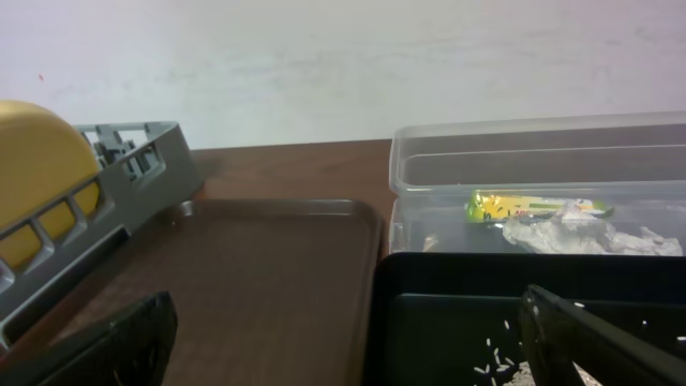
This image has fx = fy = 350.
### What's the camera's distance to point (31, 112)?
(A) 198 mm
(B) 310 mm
B

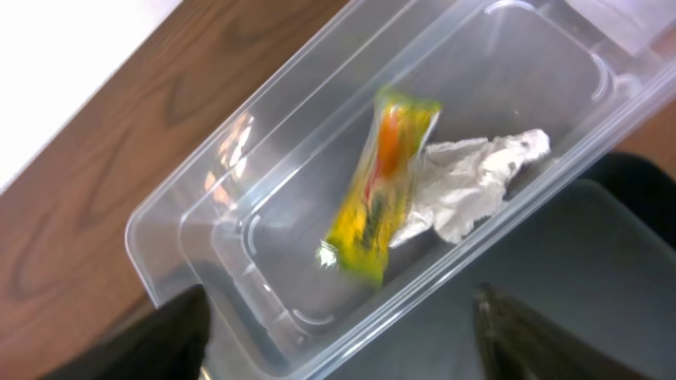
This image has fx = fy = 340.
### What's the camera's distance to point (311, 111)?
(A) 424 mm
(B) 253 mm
B

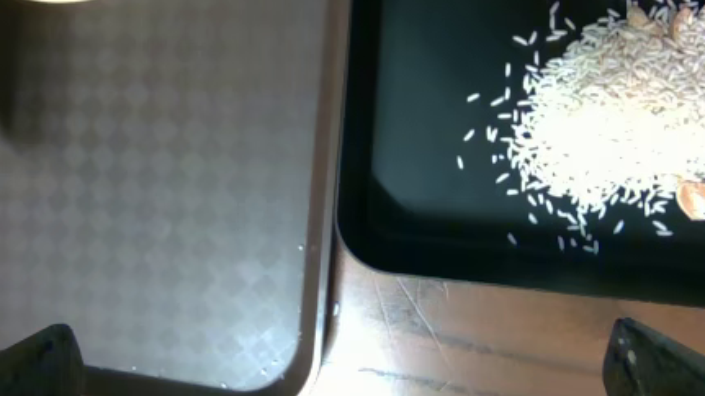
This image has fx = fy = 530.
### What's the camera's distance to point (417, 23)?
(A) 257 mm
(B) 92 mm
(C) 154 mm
A

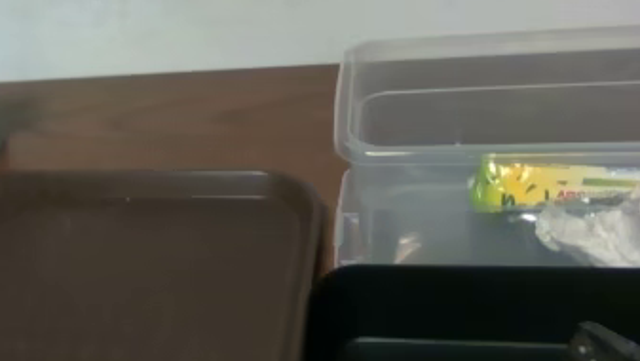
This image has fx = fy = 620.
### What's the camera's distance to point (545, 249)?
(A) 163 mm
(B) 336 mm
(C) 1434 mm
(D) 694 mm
B

